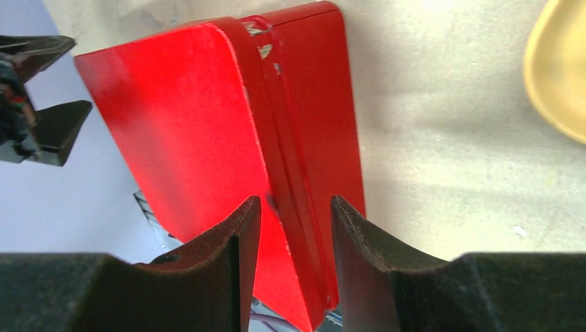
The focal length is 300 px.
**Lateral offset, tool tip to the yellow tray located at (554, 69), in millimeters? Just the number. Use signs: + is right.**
99

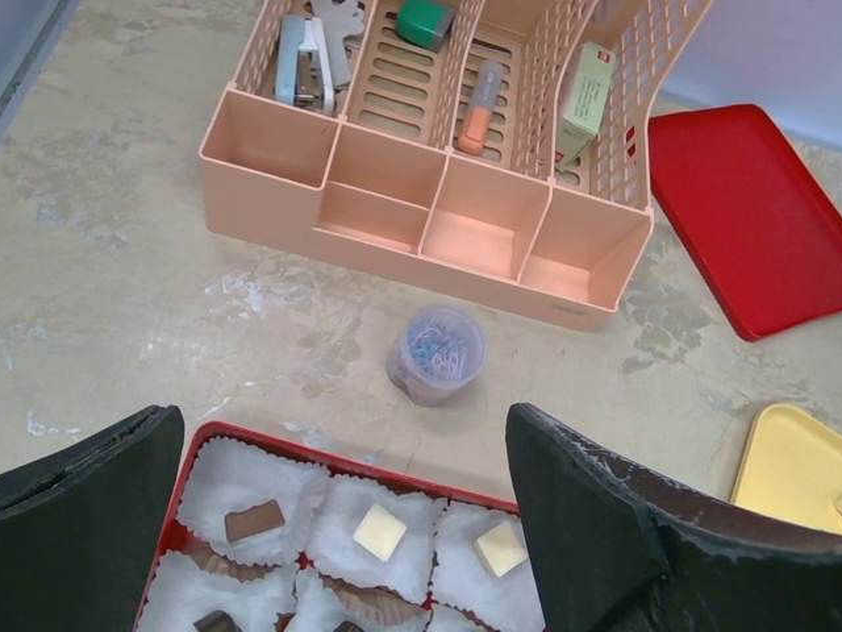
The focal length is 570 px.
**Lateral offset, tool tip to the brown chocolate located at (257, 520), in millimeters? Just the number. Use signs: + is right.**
-62

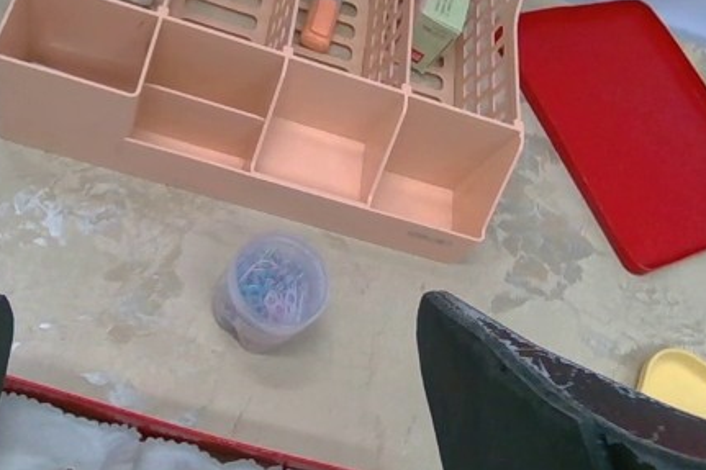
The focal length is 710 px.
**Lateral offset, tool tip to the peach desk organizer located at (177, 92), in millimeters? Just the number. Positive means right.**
-35

